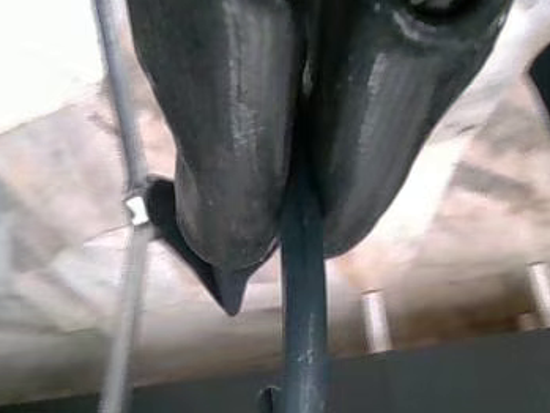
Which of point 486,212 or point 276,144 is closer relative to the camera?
point 276,144

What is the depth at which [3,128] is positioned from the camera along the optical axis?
1054 mm

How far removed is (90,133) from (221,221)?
104.4 centimetres

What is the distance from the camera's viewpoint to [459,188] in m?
1.235

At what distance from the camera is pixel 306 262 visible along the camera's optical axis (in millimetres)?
75

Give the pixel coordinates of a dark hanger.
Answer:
(297, 405)

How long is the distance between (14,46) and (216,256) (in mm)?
965

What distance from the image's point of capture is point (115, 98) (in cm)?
78.5

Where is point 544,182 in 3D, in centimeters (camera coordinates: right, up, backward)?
(52.3, 4.5, -123.8)

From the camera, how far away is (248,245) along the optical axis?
0.084m

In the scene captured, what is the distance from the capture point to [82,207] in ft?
3.972

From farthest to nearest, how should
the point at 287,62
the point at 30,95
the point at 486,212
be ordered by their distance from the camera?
1. the point at 486,212
2. the point at 30,95
3. the point at 287,62

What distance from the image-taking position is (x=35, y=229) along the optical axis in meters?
1.251

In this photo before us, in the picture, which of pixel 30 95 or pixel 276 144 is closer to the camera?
pixel 276 144

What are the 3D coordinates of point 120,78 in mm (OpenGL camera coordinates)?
(-189, 155, -791)

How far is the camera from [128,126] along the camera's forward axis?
0.776 metres

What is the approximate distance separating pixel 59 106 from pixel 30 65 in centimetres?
8.1

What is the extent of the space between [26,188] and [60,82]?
25.8 centimetres
